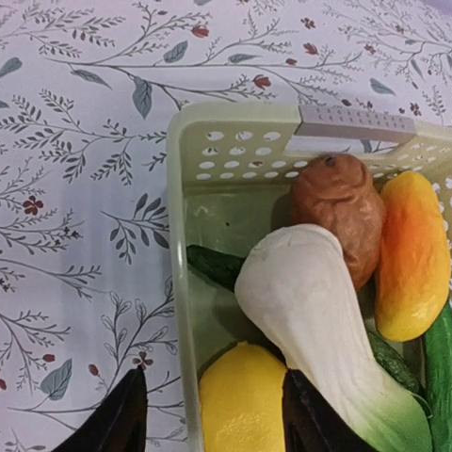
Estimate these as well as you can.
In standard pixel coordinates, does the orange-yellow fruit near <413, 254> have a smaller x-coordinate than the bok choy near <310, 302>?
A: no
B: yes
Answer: A: no
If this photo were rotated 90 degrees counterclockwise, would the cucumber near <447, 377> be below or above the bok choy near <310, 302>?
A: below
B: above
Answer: B: above
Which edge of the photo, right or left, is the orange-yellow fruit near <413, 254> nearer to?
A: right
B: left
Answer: A: right
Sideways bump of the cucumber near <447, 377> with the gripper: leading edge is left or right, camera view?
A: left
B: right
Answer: B: right
